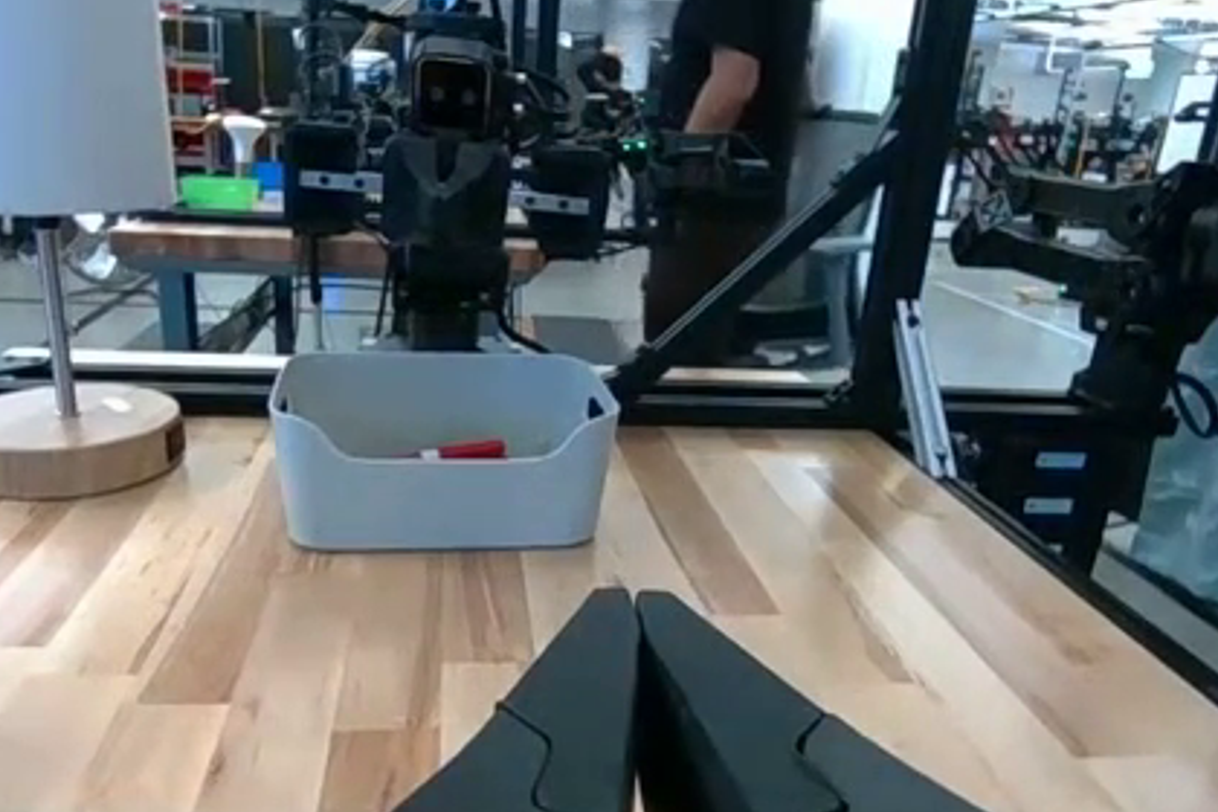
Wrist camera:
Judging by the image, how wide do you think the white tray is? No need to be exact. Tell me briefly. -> About 18 cm, judging by the image.
